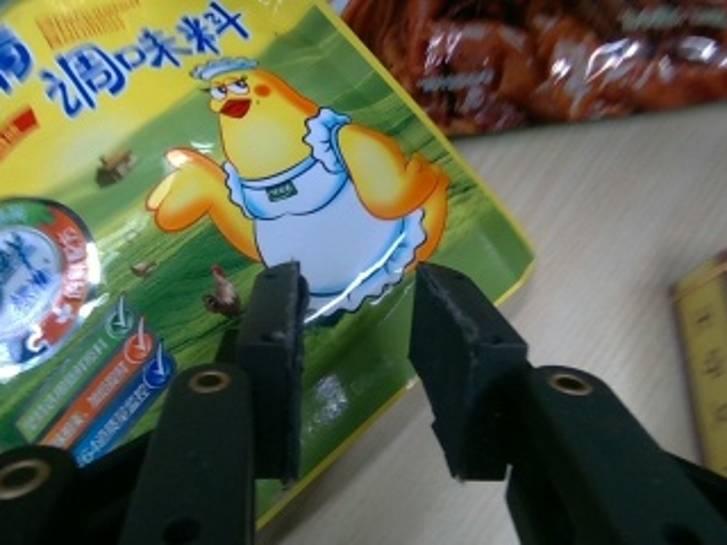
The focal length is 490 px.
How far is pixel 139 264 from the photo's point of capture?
0.11 m

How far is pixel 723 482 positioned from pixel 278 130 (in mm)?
116

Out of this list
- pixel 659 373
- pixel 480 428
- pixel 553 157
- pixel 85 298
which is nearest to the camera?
pixel 480 428

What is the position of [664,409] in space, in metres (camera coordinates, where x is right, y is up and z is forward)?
(0.076, -0.035, 0.133)

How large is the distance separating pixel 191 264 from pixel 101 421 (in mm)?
40

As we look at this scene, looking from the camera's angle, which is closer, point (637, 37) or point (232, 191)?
point (232, 191)

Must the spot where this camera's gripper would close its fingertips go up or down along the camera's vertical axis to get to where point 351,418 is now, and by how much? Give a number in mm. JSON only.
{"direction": "down", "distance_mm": 27}

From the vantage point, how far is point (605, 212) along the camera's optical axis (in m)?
0.16

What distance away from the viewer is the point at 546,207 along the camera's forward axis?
157mm

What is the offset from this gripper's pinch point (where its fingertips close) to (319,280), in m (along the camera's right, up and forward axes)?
(-0.009, 0.006, 0.006)

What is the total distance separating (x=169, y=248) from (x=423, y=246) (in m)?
0.07

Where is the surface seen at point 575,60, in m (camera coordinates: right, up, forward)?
(0.071, 0.072, 0.174)

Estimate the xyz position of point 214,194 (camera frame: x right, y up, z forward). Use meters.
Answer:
(-0.038, 0.020, 0.123)

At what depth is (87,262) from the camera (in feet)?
0.37

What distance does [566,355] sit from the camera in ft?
0.45

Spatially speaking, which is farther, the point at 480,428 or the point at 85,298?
the point at 85,298

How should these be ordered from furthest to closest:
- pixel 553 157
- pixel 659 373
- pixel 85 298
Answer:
pixel 553 157, pixel 659 373, pixel 85 298

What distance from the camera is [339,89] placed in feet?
0.48

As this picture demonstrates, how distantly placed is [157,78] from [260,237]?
55mm

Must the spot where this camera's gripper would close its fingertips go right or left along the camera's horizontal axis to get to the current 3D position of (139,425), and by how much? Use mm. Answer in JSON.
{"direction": "left", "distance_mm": 44}

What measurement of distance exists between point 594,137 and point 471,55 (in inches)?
1.93

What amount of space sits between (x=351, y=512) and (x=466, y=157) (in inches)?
4.38

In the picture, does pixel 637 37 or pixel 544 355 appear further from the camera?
pixel 637 37

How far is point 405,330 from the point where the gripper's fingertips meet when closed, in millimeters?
16

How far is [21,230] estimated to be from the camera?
110 mm

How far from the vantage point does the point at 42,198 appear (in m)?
0.11

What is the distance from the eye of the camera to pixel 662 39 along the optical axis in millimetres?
180
